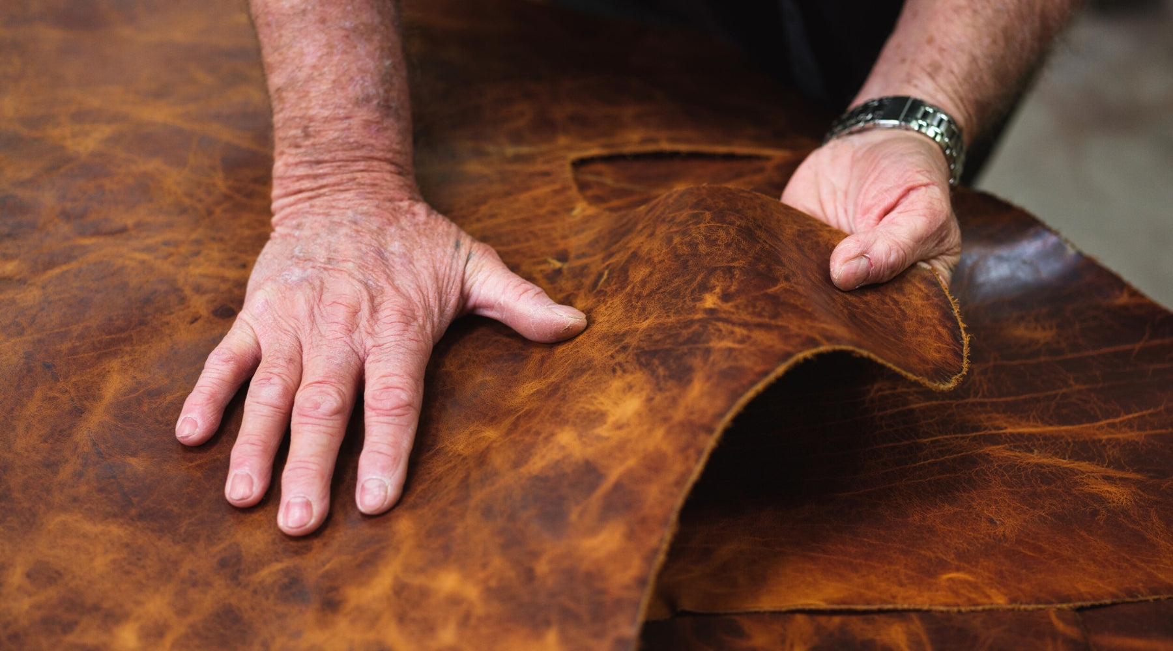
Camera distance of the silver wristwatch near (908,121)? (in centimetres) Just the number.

48.2

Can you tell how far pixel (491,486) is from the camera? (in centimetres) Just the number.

32.4

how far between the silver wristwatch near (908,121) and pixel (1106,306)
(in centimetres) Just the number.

14.6

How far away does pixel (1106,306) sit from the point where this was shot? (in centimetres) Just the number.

48.0

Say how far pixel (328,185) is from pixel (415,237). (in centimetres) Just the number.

5.4

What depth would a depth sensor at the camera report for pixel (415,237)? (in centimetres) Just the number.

43.4

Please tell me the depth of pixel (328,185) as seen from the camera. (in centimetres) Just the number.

44.4

